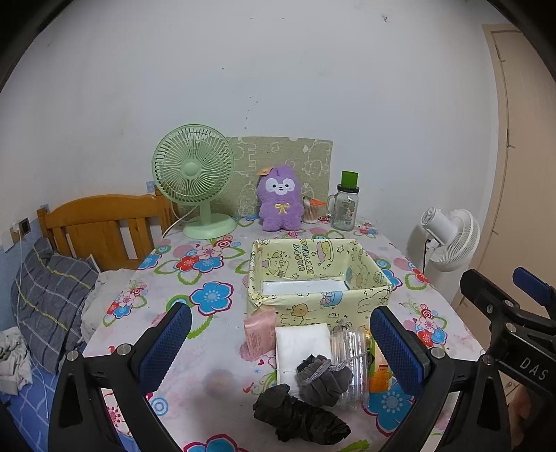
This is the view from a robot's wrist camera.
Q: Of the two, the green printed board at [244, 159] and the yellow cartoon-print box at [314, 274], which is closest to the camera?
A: The yellow cartoon-print box.
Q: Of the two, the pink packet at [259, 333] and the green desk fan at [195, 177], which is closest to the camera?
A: The pink packet.
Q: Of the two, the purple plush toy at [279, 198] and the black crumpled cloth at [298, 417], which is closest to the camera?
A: The black crumpled cloth.
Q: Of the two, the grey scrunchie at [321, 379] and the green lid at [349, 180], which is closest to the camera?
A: The grey scrunchie.
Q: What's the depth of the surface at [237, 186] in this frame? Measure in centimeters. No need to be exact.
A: Around 72 cm.
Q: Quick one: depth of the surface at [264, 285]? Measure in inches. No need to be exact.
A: Around 16 in.
